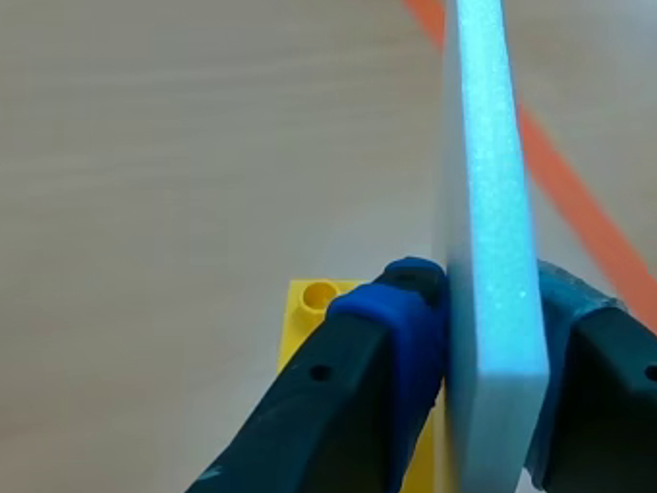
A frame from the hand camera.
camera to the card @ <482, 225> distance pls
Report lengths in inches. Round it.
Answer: Looks like 3 in.
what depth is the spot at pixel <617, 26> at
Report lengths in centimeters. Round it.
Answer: Around 40 cm.
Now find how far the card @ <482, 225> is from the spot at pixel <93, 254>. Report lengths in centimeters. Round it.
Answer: Estimated: 21 cm.
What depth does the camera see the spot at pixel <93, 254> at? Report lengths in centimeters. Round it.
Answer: 27 cm or so.
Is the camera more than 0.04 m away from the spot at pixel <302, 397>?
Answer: yes
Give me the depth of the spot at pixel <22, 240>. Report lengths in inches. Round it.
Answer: Roughly 11 in.
